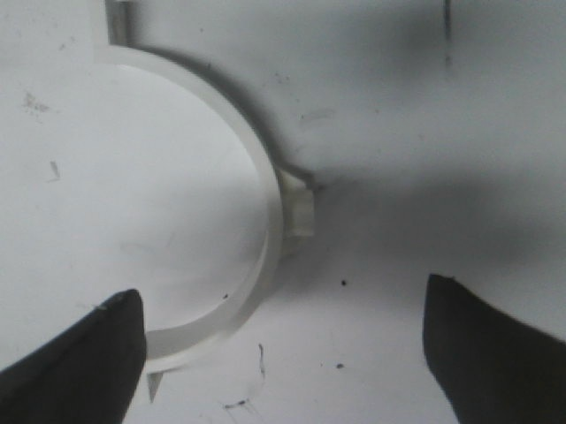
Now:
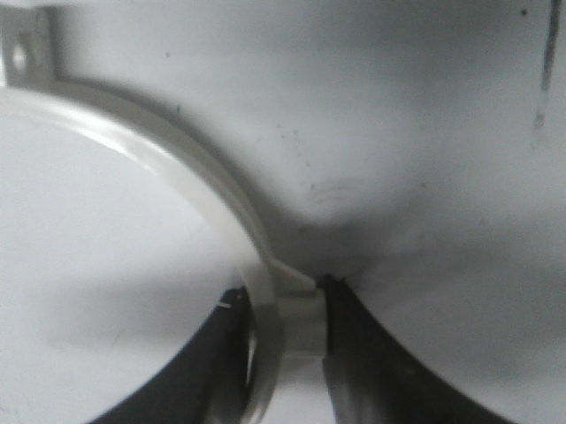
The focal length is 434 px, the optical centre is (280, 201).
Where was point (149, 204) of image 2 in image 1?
[190, 135]
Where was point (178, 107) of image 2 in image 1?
[209, 64]
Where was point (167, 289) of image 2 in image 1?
[204, 199]
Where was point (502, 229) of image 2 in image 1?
[433, 140]
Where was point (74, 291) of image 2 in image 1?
[138, 204]
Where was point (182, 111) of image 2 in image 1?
[212, 67]
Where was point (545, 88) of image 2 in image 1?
[448, 39]
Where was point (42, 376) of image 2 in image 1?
[113, 274]
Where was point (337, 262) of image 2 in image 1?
[322, 172]
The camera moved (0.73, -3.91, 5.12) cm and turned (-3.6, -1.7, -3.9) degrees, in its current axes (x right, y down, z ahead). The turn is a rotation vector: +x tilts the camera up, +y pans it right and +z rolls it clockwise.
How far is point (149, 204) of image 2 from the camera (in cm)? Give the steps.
Match in image 1: (190, 135)
Lens distortion: small
Without the rotation = (190, 135) rotated by (3.6, 1.7, 3.9) degrees = (208, 102)
Shift in y = 102 - 204 = -102 px
Pixels from centre = 102 - 201 = -99 px
Depth = (focal length * move down - pixels from centre * move ahead) / shift = (434 * (-3.91) - (-99) * 5.12) / (-102) = (-1696.94 - (-506.88)) / (-102) = -1190.06 / (-102) = 11.7 cm
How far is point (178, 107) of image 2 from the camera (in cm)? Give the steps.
Match in image 1: (209, 64)
Lens distortion: small
Without the rotation = (209, 64) rotated by (3.6, 1.7, 3.9) degrees = (231, 30)
Shift in y = 30 - 107 = -77 px
Pixels from centre = 30 - 201 = -171 px
Depth = (focal length * move down - pixels from centre * move ahead) / shift = (434 * (-3.91) - (-171) * 5.12) / (-77) = (-1696.94 - (-875.52)) / (-77) = -821.42 / (-77) = 10.7 cm
